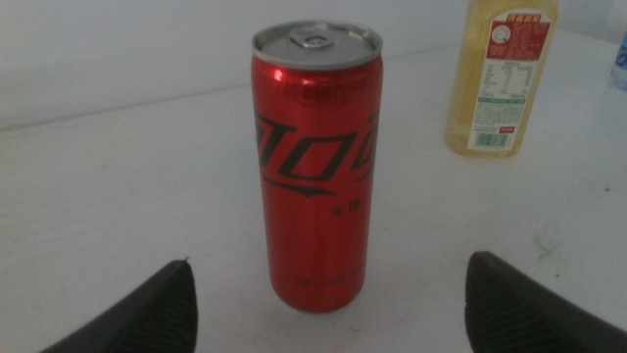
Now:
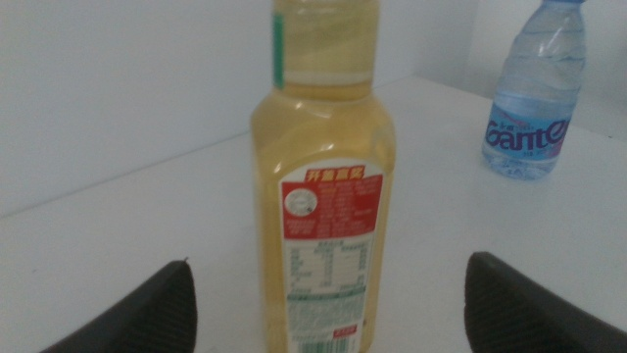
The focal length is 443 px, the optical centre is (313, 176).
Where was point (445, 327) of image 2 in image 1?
[568, 161]
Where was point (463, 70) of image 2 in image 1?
[603, 29]
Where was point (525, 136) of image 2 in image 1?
out of view
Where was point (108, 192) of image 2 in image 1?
hidden
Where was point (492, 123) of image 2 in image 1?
[622, 49]
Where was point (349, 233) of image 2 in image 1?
[524, 58]
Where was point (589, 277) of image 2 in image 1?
out of view
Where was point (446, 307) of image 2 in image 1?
[569, 153]
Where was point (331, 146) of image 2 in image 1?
[524, 2]
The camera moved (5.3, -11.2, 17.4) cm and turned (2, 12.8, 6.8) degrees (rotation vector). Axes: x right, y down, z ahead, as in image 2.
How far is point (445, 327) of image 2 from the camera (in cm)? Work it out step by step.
In image 1: (568, 161)
Lens distortion: small
With the camera's turn undone = (568, 161) rotated by (-2, -12.8, -6.8) degrees = (447, 155)
Parallax in y = 155 - 327 = -172 px
Pixels from centre = 155 - 176 = -21 px
Depth = (focal length × move down - pixels from centre × move ahead) / parallax = (443 × (-11.2) - (-21) × 17.4) / (-172) = (-4961.6 - (-365.4)) / (-172) = -4596.2 / (-172) = 26.7 cm
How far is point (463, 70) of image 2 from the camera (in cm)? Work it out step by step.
In image 1: (603, 29)
Lens distortion: small
With the camera's turn undone = (603, 29) rotated by (-2, -12.8, -6.8) degrees = (460, 36)
Parallax in y = 36 - 70 = -34 px
Pixels from centre = 36 - 176 = -140 px
Depth = (focal length × move down - pixels from centre × move ahead) / parallax = (443 × (-11.2) - (-140) × 17.4) / (-34) = (-4961.6 - (-2436)) / (-34) = -2525.6 / (-34) = 74.3 cm
